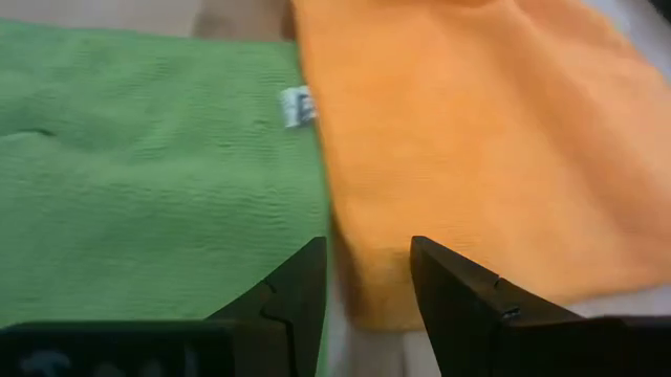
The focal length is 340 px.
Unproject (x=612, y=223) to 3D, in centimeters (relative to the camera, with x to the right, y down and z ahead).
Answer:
(13.2, 1.6, 16.0)

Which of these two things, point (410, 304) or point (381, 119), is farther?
point (381, 119)

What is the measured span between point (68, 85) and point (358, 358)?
0.15 metres

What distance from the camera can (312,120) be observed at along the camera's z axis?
0.497 ft

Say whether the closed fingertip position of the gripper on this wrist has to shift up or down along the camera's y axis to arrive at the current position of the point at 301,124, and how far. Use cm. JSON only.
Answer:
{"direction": "up", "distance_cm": 4.7}

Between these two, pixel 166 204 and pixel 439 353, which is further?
pixel 166 204

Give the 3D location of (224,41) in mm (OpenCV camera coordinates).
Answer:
(-55, -73, 166)

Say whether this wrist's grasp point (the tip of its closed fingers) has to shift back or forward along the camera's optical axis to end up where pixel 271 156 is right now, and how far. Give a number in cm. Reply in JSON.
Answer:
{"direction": "forward", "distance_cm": 2.8}

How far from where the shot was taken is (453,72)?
18.8 centimetres

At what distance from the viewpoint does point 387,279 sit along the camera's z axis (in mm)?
119

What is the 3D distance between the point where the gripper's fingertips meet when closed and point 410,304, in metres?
0.03

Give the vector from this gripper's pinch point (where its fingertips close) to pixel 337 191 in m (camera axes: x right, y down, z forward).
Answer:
(-0.010, -0.018, 0.024)

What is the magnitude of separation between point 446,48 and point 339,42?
0.07 metres

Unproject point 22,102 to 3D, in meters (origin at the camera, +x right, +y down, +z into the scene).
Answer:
(-0.115, -0.032, 0.124)

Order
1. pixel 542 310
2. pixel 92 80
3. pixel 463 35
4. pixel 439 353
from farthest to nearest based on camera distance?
1. pixel 463 35
2. pixel 92 80
3. pixel 439 353
4. pixel 542 310

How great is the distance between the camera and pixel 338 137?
147mm

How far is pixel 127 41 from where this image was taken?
0.15 m

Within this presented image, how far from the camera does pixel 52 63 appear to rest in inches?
5.40

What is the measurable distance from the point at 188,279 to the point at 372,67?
5.19 inches

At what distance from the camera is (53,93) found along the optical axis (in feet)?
0.43

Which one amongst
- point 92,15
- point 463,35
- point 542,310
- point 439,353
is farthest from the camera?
point 463,35

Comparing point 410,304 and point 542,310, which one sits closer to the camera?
point 542,310

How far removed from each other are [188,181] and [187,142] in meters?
0.02

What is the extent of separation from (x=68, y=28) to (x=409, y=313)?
18.4 centimetres

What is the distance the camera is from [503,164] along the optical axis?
6.40 inches

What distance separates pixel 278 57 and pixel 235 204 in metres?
0.09

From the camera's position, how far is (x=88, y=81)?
138 millimetres
